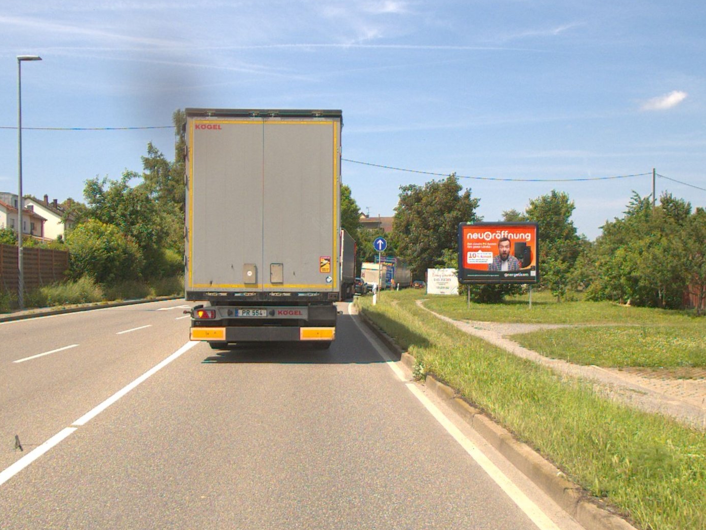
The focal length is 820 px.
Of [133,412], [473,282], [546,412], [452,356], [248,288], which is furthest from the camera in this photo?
[473,282]

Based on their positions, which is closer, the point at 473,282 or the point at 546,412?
the point at 546,412

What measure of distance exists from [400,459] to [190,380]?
5290 mm

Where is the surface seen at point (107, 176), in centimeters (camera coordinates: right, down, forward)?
(-1307, -448, 4303)

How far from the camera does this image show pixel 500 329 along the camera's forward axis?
94.6 ft

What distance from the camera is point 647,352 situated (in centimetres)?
1847

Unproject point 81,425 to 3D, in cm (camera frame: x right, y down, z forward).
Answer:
(-268, 150, 795)

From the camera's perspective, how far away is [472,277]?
3973 centimetres

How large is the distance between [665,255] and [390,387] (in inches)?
1132

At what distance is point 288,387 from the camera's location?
1055 cm

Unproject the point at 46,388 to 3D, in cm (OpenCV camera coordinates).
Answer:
(-392, 151, 1033)

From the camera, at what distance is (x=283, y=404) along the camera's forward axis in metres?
9.33

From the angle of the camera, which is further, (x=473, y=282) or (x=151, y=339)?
(x=473, y=282)

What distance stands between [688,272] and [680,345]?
63.9ft

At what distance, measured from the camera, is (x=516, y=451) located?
22.0ft

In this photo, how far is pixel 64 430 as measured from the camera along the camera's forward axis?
7.59 m

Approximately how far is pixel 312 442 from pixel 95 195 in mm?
38507

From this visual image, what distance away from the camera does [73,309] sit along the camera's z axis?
27148 millimetres

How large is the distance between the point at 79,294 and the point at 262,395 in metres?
23.3

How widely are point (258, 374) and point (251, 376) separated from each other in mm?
827

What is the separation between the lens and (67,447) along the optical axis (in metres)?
6.93

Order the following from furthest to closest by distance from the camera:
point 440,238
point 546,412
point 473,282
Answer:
1. point 440,238
2. point 473,282
3. point 546,412

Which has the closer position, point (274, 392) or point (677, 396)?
point (274, 392)
